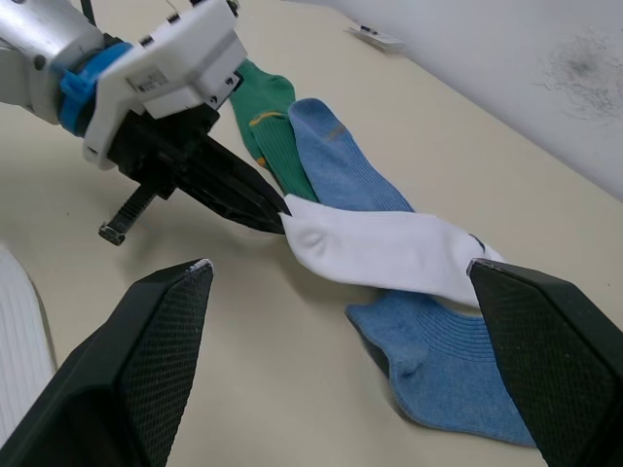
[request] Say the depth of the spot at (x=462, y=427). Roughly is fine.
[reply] Approximately 9 inches
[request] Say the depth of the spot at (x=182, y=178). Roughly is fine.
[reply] Approximately 9 inches
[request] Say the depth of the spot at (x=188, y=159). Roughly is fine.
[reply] Approximately 8 inches
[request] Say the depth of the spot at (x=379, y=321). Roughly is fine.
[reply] Approximately 10 inches
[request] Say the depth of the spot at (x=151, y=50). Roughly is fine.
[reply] Approximately 6 inches
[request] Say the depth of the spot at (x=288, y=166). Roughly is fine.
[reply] Approximately 14 inches
